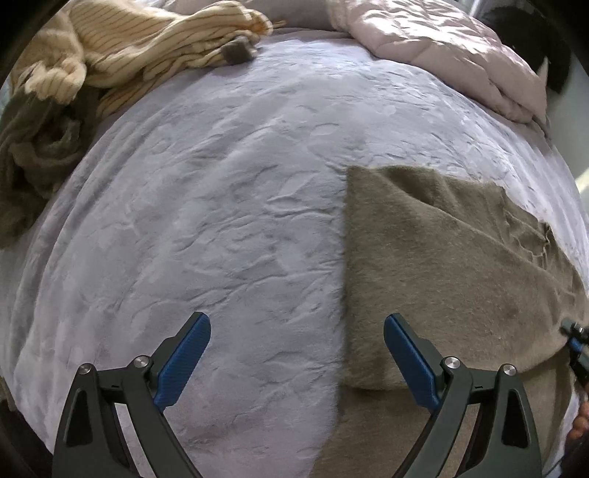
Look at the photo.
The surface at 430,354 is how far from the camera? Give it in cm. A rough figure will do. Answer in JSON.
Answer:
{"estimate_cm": 7}
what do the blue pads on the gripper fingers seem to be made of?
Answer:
rubber or soft plastic
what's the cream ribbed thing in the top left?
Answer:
it's a bunched-up piece of knitted fabric, maybe a sweater or a blanket.
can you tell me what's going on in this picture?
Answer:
a robot setup is working over a bed, with a partly folded brown garment on the right and more fabric items bunched up near the far edge.
